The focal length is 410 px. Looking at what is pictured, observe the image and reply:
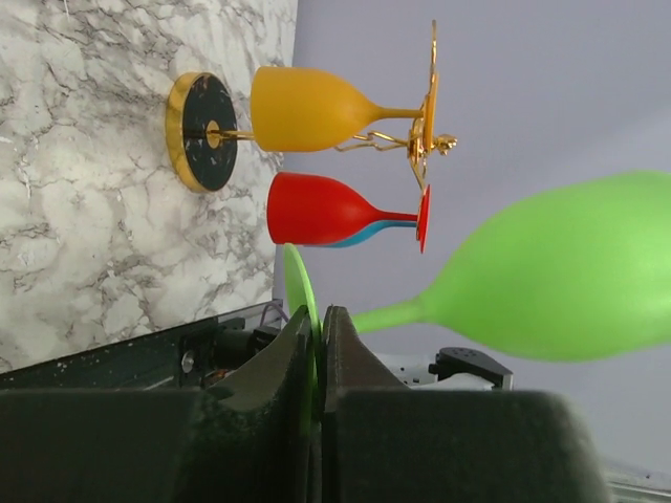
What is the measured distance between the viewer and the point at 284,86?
1.239 ft

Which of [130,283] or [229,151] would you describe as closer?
[130,283]

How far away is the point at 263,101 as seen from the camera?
37.7cm

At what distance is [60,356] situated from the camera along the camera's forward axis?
36.2 cm

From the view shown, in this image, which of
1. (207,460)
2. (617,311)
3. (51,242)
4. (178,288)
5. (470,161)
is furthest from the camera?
(470,161)

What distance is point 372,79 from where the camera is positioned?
903mm

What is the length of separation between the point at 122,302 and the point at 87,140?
0.548 feet

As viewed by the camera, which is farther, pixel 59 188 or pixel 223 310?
pixel 223 310

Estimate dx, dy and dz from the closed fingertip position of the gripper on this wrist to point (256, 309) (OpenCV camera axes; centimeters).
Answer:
(-15.6, 8.5, 65.8)

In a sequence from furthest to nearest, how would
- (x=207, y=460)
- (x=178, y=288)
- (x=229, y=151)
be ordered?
(x=229, y=151), (x=178, y=288), (x=207, y=460)

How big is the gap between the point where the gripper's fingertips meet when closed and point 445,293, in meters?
0.06

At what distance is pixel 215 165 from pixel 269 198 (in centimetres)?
16.8

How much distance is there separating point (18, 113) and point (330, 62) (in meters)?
0.73

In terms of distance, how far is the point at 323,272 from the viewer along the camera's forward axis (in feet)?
3.00

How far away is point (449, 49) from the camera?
2.869 ft

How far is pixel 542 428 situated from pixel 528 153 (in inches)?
36.06

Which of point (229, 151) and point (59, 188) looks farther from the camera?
point (229, 151)

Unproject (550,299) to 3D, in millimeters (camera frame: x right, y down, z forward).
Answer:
(81, 16, 157)

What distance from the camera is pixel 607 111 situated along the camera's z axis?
805mm

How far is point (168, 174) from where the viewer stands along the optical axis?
0.49m

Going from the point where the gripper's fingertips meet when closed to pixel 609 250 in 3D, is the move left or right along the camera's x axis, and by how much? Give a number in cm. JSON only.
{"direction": "right", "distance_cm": 11.1}

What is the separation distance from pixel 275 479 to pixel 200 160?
520mm

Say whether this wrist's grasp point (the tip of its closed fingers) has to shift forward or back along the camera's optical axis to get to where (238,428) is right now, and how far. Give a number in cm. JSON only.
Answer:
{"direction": "back", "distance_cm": 10.7}

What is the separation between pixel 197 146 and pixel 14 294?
273 mm

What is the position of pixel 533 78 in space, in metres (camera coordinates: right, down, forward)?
(0.400, -0.370, 0.840)

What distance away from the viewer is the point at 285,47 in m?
0.84

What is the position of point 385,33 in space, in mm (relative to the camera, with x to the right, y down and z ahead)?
(101, -494, 900)
